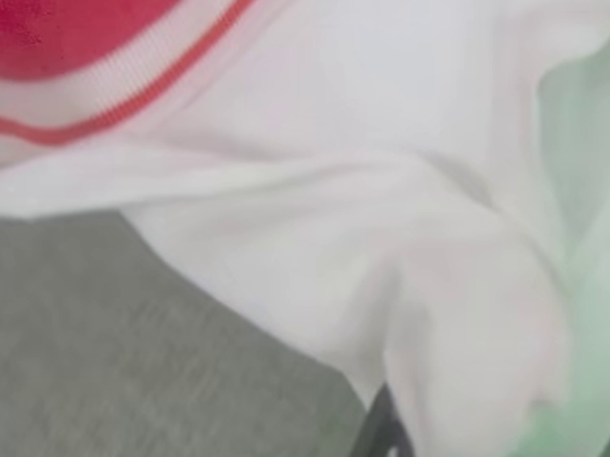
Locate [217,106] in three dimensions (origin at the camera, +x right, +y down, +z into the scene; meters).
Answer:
(-0.015, -0.022, 0.145)

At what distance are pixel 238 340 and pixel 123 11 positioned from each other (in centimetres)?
6.5

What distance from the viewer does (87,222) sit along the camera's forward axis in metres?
0.164

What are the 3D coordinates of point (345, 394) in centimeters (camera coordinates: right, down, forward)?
(0.8, 3.1, 14.5)

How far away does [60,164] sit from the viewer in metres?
0.150

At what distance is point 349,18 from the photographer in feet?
0.454

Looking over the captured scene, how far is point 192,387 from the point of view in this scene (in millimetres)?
154

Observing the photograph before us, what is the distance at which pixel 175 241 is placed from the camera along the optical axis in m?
0.141

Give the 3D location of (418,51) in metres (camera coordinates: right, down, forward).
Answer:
(0.020, -0.030, 0.134)

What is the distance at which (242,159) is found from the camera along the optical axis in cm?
13.9

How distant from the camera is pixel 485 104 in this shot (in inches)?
4.89

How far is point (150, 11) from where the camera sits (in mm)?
151

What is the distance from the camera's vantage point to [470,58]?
129mm
